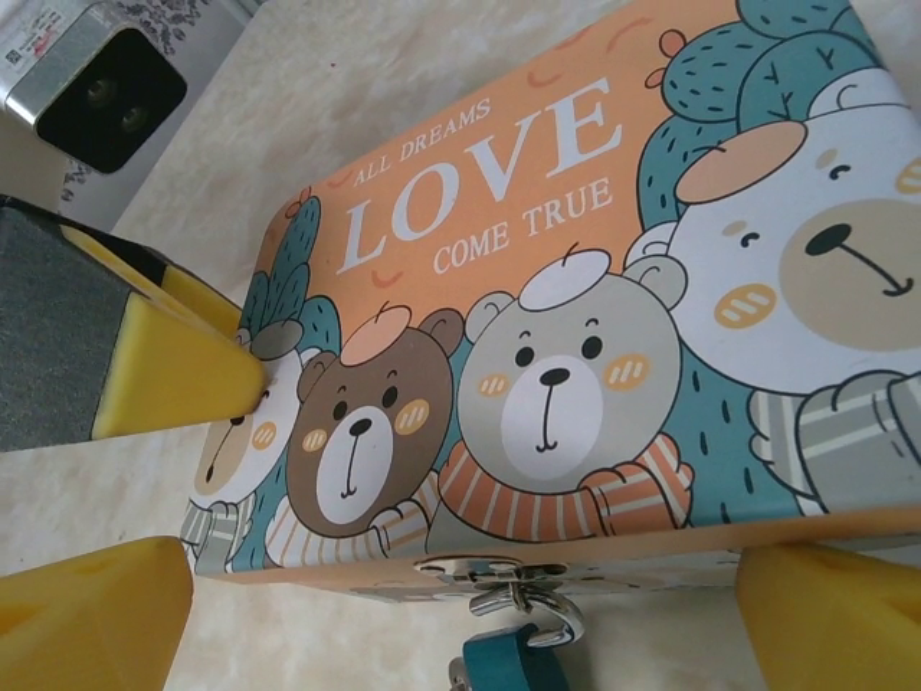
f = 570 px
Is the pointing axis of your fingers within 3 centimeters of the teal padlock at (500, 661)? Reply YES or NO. NO
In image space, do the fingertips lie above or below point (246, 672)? above
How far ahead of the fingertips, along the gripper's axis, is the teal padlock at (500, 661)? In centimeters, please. 2.4 centimeters
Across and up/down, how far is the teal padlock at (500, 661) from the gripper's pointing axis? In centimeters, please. right by 0.9 centimeters / down by 5.9 centimeters
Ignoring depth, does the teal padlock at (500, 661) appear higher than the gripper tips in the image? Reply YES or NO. NO
